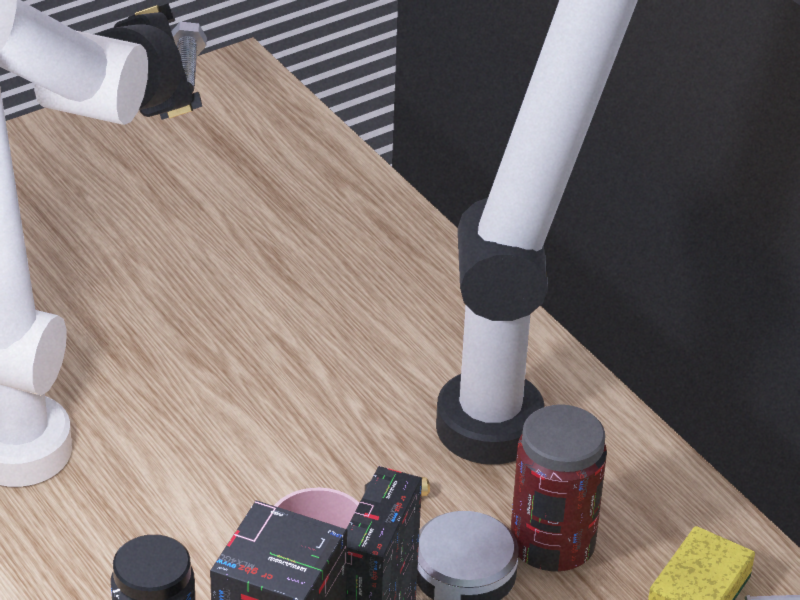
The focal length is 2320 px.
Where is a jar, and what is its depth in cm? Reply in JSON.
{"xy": [558, 487], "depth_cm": 184.1}
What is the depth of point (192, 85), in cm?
215.1
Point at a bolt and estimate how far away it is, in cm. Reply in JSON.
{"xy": [189, 47], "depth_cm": 218.5}
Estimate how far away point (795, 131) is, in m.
2.073
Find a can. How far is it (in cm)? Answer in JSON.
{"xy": [466, 557], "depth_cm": 187.3}
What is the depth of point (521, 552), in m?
1.908
